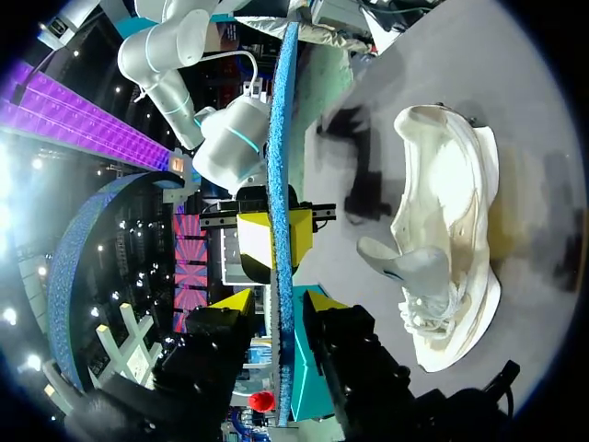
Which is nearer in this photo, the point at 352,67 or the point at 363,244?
the point at 363,244

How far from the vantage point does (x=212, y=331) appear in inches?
2.51

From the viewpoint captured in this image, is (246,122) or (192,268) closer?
(246,122)

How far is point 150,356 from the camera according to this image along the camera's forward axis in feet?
13.272

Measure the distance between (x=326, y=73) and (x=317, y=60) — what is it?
2.198 ft

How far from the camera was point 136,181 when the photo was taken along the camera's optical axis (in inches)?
161.82

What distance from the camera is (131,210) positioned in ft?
14.626

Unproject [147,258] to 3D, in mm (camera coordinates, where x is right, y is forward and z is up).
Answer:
(-4742, 5289, -1291)

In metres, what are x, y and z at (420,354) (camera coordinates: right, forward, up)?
(0.153, 0.144, -0.155)

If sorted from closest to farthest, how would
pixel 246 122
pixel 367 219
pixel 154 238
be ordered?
pixel 246 122 → pixel 367 219 → pixel 154 238

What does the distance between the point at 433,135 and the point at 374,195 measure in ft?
0.768

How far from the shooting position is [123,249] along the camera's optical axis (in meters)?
4.165

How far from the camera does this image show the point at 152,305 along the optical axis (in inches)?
205.03

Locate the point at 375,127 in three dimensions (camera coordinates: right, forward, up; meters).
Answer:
(0.182, 0.340, 0.191)

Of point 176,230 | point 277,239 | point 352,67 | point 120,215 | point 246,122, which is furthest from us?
point 176,230

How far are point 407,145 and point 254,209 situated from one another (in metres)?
0.168

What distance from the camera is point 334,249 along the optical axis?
0.551 m

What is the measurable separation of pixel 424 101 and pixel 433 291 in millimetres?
271

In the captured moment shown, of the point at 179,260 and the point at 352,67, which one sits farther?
the point at 179,260

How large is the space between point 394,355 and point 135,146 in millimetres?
6404

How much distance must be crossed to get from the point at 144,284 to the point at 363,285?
22.994 ft

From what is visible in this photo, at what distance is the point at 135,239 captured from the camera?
4734 mm

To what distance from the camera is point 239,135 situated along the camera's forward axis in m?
0.294
